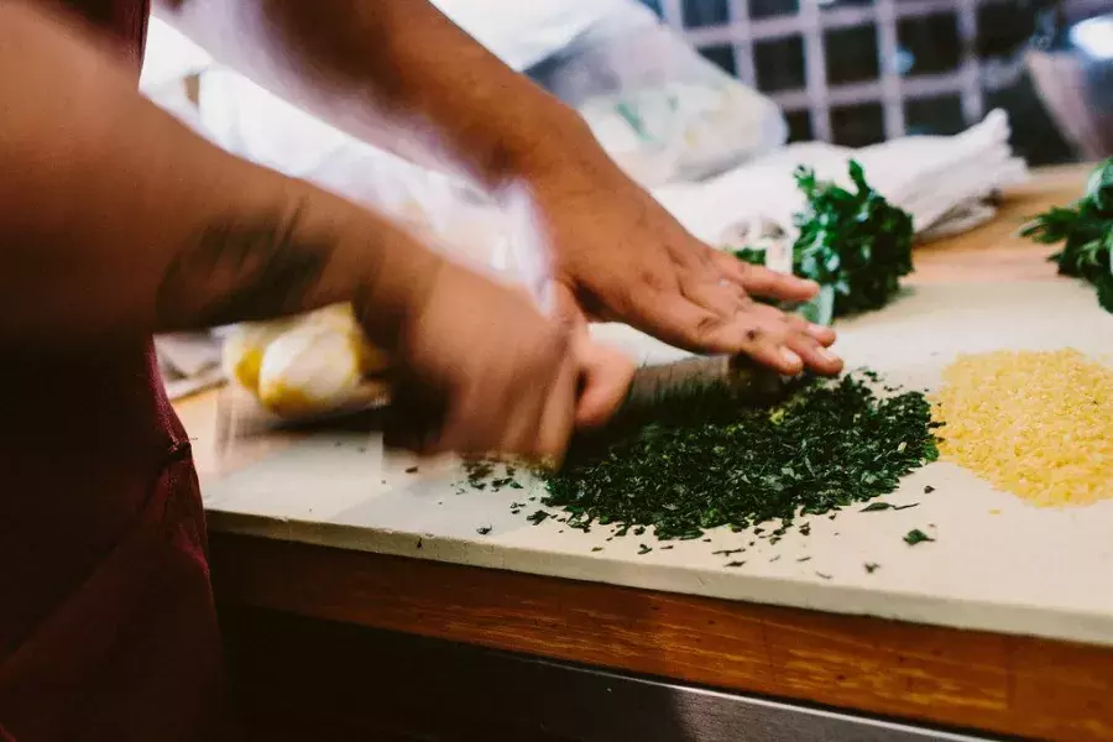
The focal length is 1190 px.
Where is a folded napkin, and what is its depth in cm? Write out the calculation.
Pixel: (887, 166)
Edges: (664, 203), (1024, 166)
Size in pixels = sqrt((1024 - 664)^2 + (203 - 166)^2) = 362 px
True size: about 25.6 cm
Distance from the camera = focal length * true size / size in pixels = 1190 * 25.6 / 362 = 84.2 cm
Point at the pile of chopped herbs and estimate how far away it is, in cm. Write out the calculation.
Pixel: (746, 461)
Edges: (542, 498), (931, 428)
Size in pixels = sqrt((931 - 542)^2 + (498 - 428)^2) = 395 px
True size: about 16.6 cm
Distance from the camera = focal length * true size / size in pixels = 1190 * 16.6 / 395 = 50.0 cm
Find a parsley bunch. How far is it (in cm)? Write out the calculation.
Pixel: (848, 243)
Edges: (795, 177), (898, 289)
Size in pixels = sqrt((898 - 795)^2 + (289 - 177)^2) = 152 px
True size: about 9.1 cm
Distance from the camera = focal length * true size / size in pixels = 1190 * 9.1 / 152 = 71.2 cm
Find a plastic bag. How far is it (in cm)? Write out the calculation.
Pixel: (662, 102)
Edges: (558, 55), (768, 151)
Size in pixels = sqrt((768 - 558)^2 + (151 - 55)^2) = 231 px
True size: about 18.5 cm
Distance from the camera = focal length * true size / size in pixels = 1190 * 18.5 / 231 = 95.3 cm
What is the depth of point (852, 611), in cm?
41.6
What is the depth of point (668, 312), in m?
0.578
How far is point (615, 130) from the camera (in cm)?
91.9
